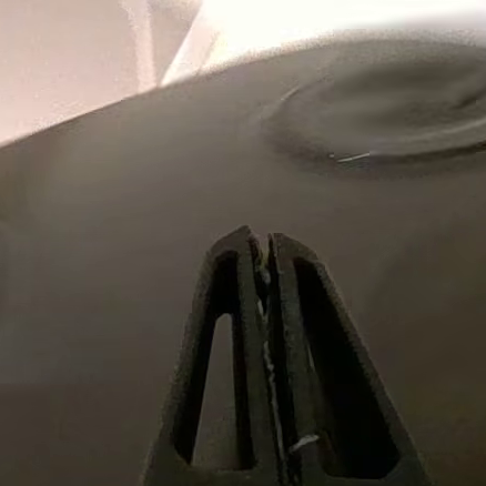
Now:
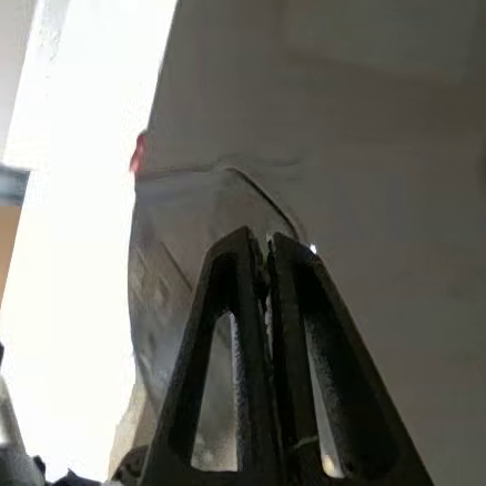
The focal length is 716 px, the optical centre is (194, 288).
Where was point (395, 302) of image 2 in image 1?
out of view
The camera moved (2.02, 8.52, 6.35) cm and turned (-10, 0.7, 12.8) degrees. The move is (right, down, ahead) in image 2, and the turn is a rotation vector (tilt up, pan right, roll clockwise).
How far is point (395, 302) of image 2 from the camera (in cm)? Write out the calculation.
Match in image 1: out of view, so can't triangulate
Estimated depth ≈ 18.3 cm
